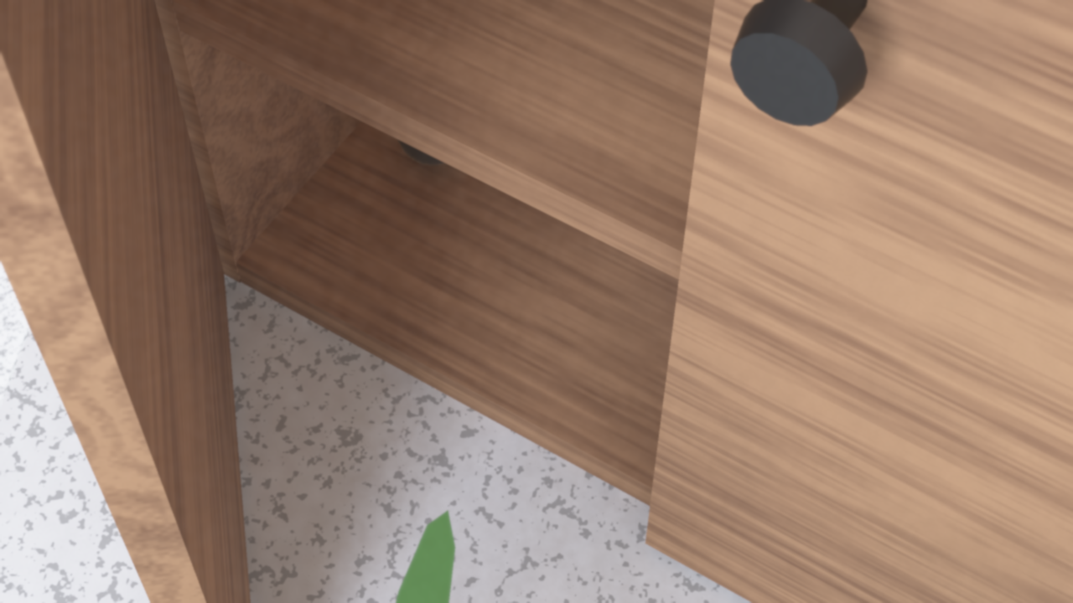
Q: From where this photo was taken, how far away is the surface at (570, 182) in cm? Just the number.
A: 50
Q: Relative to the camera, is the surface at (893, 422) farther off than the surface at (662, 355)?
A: no
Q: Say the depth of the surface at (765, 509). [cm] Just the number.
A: 53
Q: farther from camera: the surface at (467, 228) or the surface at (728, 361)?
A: surface at (467, 228)
